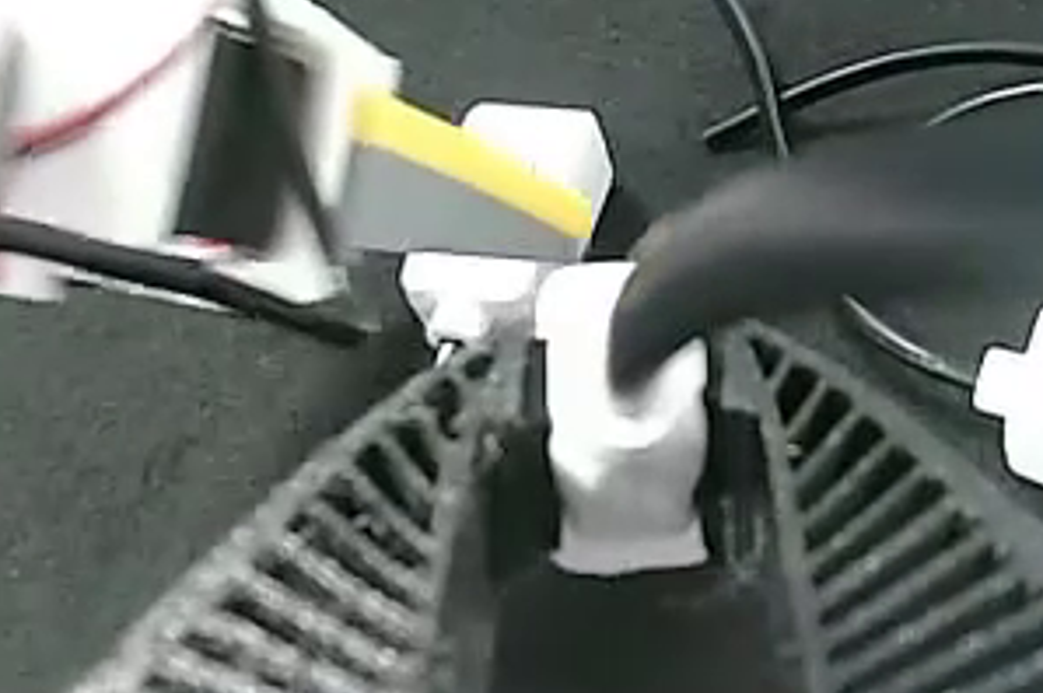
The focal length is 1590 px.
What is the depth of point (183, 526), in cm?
29.4
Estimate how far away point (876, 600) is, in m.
0.098
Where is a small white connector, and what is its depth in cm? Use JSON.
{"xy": [624, 446], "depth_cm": 11.7}
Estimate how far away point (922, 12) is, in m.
0.347
